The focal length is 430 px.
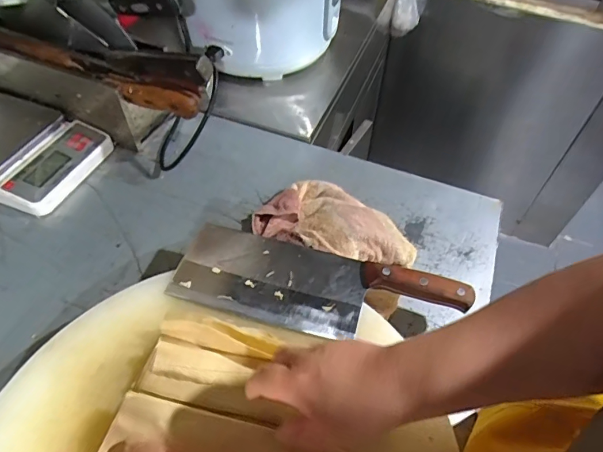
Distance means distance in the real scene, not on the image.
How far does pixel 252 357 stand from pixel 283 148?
372 millimetres

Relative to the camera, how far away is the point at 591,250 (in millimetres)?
1543

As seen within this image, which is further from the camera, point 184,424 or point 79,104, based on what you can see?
point 79,104

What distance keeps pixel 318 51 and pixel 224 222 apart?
38.5 centimetres

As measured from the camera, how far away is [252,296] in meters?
0.47

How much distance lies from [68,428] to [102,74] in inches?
17.38

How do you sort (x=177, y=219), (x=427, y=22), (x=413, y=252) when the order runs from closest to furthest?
(x=413, y=252) → (x=177, y=219) → (x=427, y=22)

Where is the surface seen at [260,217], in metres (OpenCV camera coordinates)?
(-0.053, -0.011, 0.586)

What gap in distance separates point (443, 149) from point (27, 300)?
1.51 m

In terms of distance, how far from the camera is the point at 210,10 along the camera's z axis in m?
0.67

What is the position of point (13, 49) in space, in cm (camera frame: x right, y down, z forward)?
(-39.9, -24.6, 63.4)

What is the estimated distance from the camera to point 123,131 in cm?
64.3

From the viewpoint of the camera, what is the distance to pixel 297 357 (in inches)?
13.14

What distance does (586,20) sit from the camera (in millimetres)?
954

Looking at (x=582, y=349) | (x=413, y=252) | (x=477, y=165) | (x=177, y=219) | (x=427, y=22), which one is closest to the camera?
(x=582, y=349)

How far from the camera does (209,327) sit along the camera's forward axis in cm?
41.7

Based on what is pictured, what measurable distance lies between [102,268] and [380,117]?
1.35 meters

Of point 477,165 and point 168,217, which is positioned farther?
point 477,165

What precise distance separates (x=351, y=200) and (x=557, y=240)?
131.2 cm

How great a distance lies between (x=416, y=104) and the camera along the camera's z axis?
1.60 m

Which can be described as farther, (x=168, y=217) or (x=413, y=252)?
(x=168, y=217)

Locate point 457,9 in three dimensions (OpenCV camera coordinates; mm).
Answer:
(413, -574, 1109)

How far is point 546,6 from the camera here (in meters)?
0.97
